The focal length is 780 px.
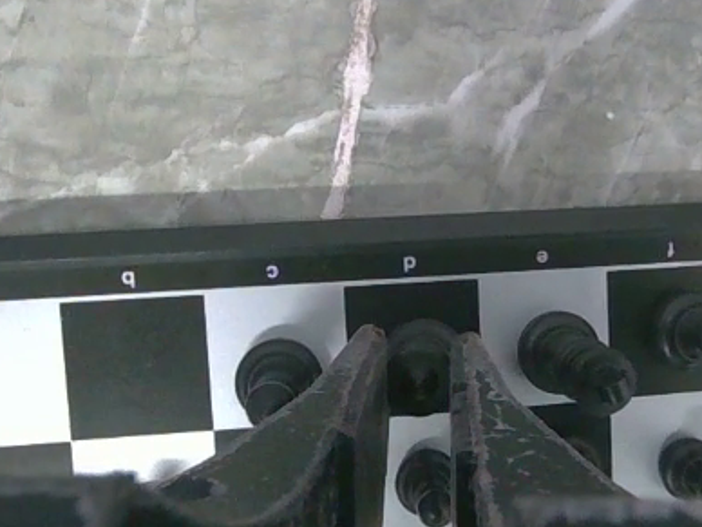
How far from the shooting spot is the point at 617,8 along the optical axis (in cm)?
19.6

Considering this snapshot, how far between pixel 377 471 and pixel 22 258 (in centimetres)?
10.9

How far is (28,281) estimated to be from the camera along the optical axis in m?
0.184

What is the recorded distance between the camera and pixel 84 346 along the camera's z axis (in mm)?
185

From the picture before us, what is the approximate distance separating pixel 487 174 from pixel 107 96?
0.095 meters

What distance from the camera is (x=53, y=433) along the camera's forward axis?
18.7cm

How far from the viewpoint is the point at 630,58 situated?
197mm

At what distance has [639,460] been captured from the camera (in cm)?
18.7

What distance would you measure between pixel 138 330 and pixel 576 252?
0.339 feet

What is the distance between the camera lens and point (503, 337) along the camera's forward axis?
0.185 metres

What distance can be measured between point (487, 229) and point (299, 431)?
0.326 ft

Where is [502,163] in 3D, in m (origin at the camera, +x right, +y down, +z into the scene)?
(0.039, -0.026, 0.199)

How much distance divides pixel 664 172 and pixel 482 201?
0.050 metres

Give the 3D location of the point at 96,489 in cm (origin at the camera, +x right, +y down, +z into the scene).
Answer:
(-1.1, 1.0, 3.7)

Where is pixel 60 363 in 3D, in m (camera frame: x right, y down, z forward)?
(-0.064, 0.022, 0.185)

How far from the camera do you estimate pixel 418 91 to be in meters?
0.198

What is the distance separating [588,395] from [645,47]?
97 mm

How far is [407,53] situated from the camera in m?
0.197
